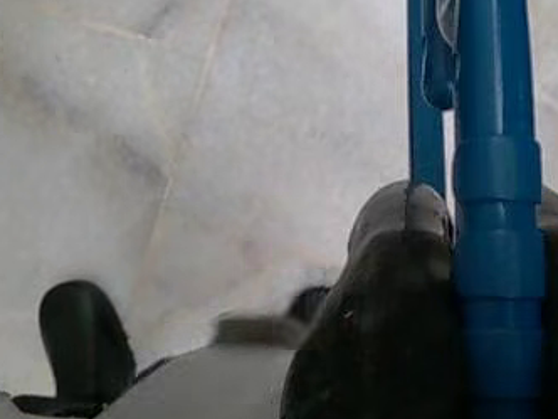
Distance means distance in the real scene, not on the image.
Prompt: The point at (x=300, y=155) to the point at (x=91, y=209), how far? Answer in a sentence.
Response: A straight line from the point at (x=300, y=155) to the point at (x=91, y=209) would be 194 mm long.

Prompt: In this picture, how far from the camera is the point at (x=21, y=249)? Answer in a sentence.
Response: The distance between the lens and the point at (x=21, y=249) is 652 mm.

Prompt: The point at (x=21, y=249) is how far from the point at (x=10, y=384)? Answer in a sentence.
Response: The vector from the point at (x=10, y=384) to the point at (x=21, y=249) has a length of 121 mm.

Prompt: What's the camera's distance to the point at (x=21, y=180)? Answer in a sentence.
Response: The distance between the lens and the point at (x=21, y=180) is 653 mm.

